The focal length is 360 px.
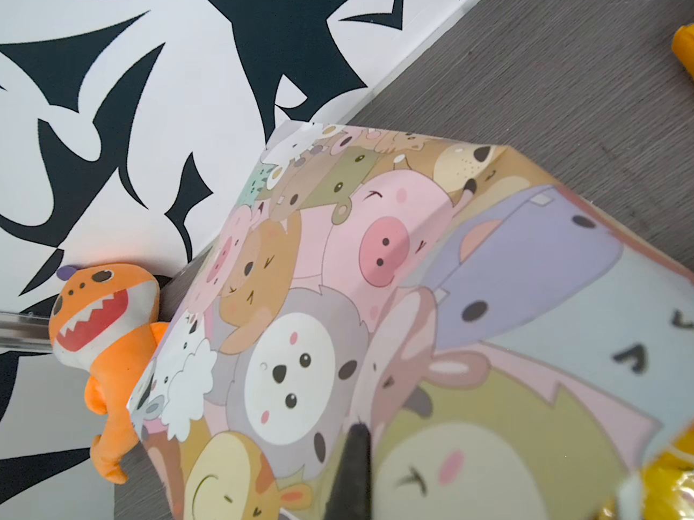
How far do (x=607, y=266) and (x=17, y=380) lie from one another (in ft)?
2.200

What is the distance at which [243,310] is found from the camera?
19.7cm

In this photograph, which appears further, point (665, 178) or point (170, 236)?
point (170, 236)

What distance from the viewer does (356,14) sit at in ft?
1.112

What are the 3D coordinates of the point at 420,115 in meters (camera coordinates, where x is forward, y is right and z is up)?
(0.329, 0.071, 0.127)

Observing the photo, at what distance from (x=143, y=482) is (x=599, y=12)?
2.028ft

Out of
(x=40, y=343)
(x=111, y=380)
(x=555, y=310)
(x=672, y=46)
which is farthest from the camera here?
(x=40, y=343)

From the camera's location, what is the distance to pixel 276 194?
8.59 inches

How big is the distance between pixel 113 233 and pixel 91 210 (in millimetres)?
40

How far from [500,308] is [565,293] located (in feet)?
0.038

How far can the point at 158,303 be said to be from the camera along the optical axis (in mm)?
487

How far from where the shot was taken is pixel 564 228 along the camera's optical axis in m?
0.071

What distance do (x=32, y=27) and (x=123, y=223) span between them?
0.211 metres

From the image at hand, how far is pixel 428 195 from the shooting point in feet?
0.420

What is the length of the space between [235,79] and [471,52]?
0.745 feet

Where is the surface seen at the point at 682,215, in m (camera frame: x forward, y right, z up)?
(0.199, 0.199, 0.025)

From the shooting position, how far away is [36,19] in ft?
0.925

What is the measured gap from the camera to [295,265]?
0.585ft

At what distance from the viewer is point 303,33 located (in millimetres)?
340

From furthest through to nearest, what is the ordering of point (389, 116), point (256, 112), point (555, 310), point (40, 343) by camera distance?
point (40, 343), point (256, 112), point (389, 116), point (555, 310)

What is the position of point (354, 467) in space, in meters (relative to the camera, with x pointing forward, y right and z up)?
(0.075, 0.002, -0.039)

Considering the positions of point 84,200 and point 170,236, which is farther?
point 170,236

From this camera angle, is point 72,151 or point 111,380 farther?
point 111,380
